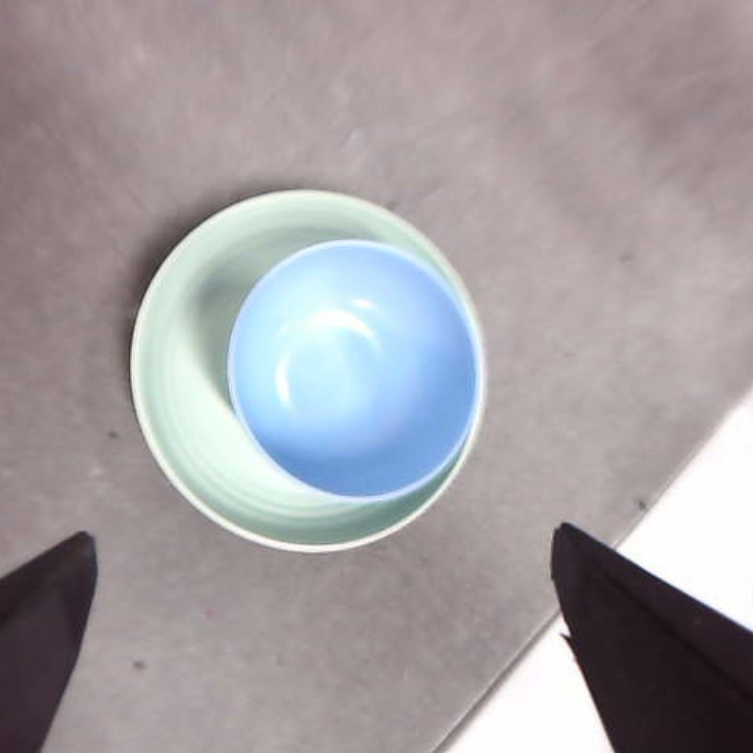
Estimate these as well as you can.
Lateral shift needed to align the end effector with the green plate located at <198, 440>? Measure in m.
=> left by 0.072
Figure out the distance from the fingertips to the blue bowl located at <355, 360>. Measure in m.
=> 0.298
Would the hand remain short of the green plate located at <198, 440> following a 0.2 m forward move along its axis? Yes or no?
=> Yes
